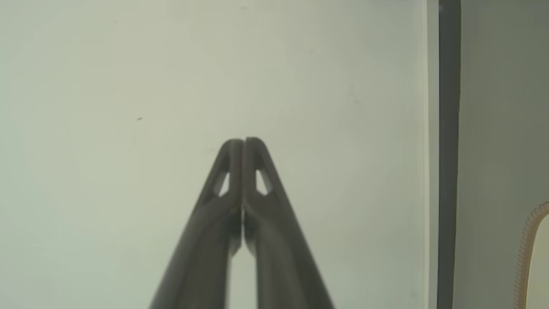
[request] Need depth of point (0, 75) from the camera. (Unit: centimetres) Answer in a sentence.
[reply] From the viewpoint of this photo, point (0, 75) is 51.4 centimetres away.
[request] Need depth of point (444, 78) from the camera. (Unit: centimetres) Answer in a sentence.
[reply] From the viewpoint of this photo, point (444, 78) is 65.6 centimetres away.
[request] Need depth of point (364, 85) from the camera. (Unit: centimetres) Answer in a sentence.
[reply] From the viewpoint of this photo, point (364, 85) is 63.8 centimetres away.
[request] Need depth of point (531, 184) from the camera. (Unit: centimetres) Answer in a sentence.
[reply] From the viewpoint of this photo, point (531, 184) is 53.3 centimetres away.
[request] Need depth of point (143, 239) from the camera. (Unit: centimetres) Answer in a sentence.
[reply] From the viewpoint of this photo, point (143, 239) is 65.3 centimetres away.
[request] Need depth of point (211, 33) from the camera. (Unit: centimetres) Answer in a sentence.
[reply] From the viewpoint of this photo, point (211, 33) is 55.7 centimetres away.
